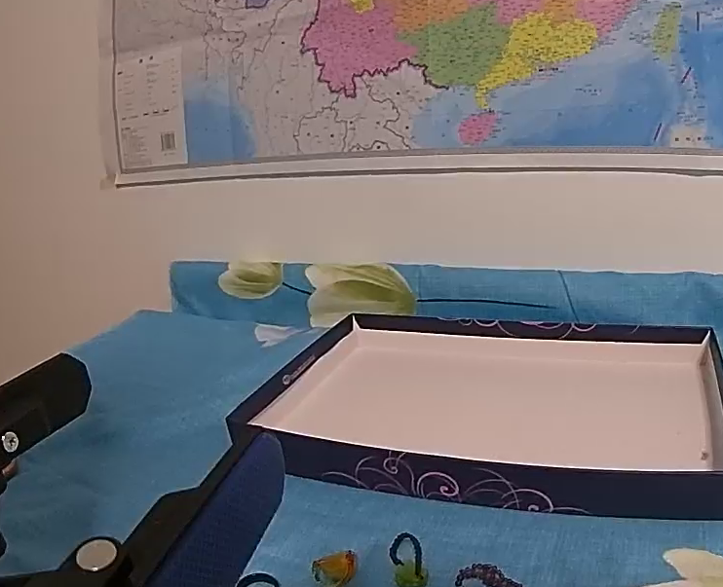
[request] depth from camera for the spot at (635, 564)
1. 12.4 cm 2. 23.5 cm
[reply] 2
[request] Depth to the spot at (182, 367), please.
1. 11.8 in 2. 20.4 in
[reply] 2
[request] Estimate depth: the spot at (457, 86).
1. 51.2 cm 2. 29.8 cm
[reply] 1
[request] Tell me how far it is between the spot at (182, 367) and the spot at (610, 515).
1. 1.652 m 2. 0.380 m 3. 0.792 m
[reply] 2
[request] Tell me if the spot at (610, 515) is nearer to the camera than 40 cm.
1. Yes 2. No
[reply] 1
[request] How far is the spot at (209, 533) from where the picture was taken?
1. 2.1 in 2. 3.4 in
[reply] 2
